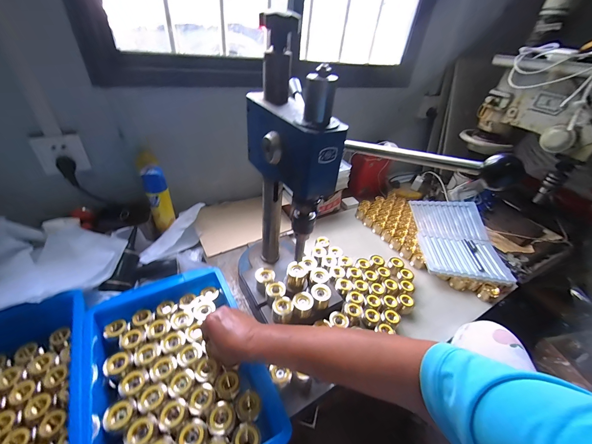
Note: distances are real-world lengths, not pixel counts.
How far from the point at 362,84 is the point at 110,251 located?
39.47 inches

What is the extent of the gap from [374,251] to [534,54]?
672mm

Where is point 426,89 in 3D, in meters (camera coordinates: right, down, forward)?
(0.504, -0.511, 0.995)

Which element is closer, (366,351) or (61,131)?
(366,351)

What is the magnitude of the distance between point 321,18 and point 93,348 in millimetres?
1009

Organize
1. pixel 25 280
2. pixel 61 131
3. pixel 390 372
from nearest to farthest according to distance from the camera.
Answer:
pixel 390 372 → pixel 25 280 → pixel 61 131

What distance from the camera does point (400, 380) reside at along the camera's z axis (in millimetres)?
300

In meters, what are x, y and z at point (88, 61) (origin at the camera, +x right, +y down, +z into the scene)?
(-0.428, -0.332, 0.531)

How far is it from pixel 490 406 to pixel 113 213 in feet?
2.624

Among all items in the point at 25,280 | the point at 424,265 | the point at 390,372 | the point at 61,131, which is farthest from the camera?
the point at 424,265

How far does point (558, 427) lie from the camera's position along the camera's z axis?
0.184 meters

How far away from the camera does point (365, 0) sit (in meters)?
0.748

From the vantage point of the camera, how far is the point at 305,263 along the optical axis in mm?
600

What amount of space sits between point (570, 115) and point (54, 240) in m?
1.265

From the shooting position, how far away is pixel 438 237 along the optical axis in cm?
80.5

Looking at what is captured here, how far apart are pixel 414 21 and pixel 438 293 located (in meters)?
0.846

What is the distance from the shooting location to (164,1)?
0.555 m

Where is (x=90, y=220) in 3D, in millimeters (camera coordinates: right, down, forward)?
(-525, -3, 656)

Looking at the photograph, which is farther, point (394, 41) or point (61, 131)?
point (394, 41)

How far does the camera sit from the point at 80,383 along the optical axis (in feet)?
1.204

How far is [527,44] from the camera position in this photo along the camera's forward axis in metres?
0.701

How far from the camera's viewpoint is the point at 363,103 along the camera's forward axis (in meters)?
1.052

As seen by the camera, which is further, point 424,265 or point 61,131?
point 424,265
